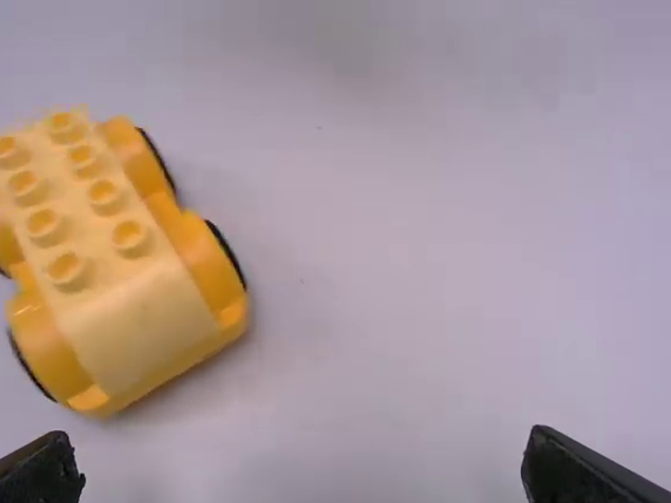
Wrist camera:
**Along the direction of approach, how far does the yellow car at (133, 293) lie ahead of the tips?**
3.0 centimetres

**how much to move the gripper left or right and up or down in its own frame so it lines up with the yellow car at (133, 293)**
left 4.1 centimetres, up 2.2 centimetres

